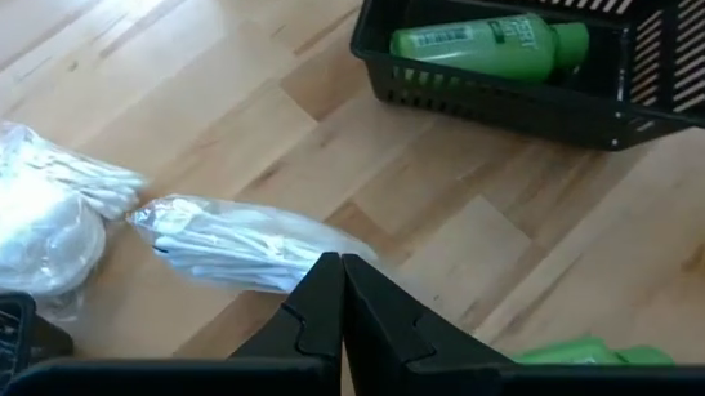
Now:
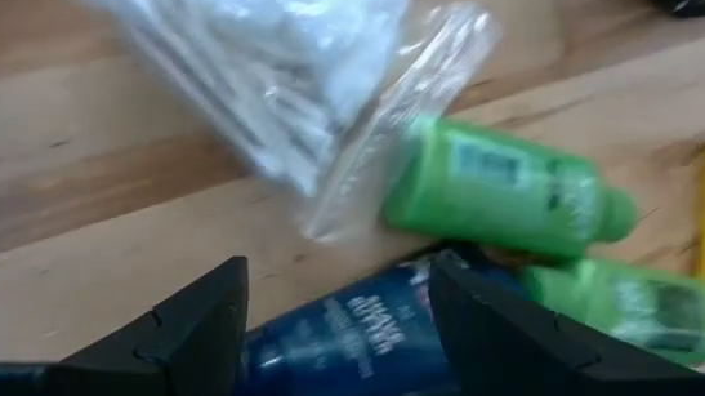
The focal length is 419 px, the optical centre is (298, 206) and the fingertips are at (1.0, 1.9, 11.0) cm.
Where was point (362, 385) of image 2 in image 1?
out of view
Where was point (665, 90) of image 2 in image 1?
[658, 202]
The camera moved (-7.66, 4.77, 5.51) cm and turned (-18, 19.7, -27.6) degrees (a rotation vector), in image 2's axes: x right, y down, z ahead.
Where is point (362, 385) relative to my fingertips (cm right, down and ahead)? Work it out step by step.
Same point in image 1: out of view, so can't triangulate
Depth by eye ≈ 11.3 cm
Right of the camera = (x − centre x) × depth / focal length = (362 − 298) × 11.3 / 419 = 1.7 cm
Down from the camera = (y − centre y) × depth / focal length = (385 − 206) × 11.3 / 419 = 4.8 cm
From the fingertips = (right, down, depth) − fingertips = (1.7, 4.8, 11.3) − (1.0, 1.9, 11.0) = (0.7, 2.9, 0.3) cm
Between the fingers? no
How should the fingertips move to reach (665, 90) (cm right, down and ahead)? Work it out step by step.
Same point in image 1: (658, 202)
Lens distortion: small
Without the rotation = (658, 202) rotated by (18, -19.7, 27.6) degrees = (459, 192)
Shift in x = 459 − 665 = -206 px
Pixels from centre = 459 − 298 = 161 px
Depth = (focal length × move right − pixels from centre × move ahead) / shift = (419 × (-7.66) − 161 × 5.51) / (-206) = (-3209.54 − 887.11) / (-206) = -4096.65 / (-206) = 19.9 cm
Right of the camera ≈ 17.7 cm
Down from the camera ≈ -5.6 cm
From the fingertips = (right, down, depth) − fingertips = (17.7, -5.6, 19.9) − (1.0, 1.9, 11.0) = (16.7, -7.5, 8.9) cm
Between the fingers? no
